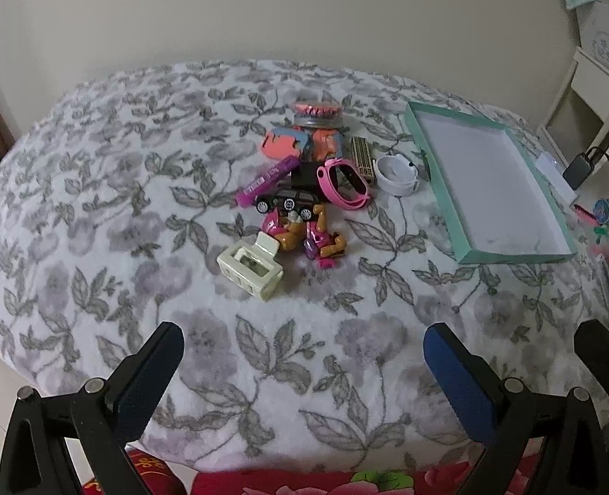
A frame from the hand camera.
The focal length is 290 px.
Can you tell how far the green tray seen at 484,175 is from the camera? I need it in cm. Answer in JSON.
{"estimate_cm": 36.2}

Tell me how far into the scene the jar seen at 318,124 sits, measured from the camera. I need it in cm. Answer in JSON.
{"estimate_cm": 34.8}

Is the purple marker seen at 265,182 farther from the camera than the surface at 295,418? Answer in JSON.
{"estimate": true}

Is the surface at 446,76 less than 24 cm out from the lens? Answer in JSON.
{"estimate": false}

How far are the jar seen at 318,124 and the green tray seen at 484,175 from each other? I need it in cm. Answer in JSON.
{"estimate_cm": 26.2}

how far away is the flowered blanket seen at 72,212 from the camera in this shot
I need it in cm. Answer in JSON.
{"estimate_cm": 28.9}

